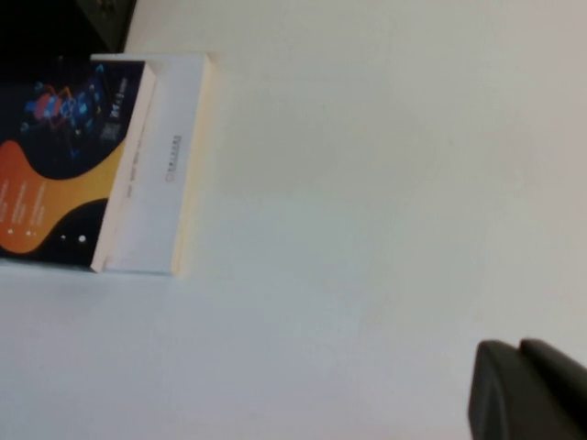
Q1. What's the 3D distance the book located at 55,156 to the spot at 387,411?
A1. 31.4 cm

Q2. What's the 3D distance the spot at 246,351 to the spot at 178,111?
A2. 20.4 cm

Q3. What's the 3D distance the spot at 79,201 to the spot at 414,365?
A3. 27.0 cm

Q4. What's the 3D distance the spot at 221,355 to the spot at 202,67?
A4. 24.0 cm

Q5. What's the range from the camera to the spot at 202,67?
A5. 46.3 cm

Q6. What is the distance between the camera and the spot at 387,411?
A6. 34.6 cm

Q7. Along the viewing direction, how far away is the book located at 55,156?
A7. 43.8 cm

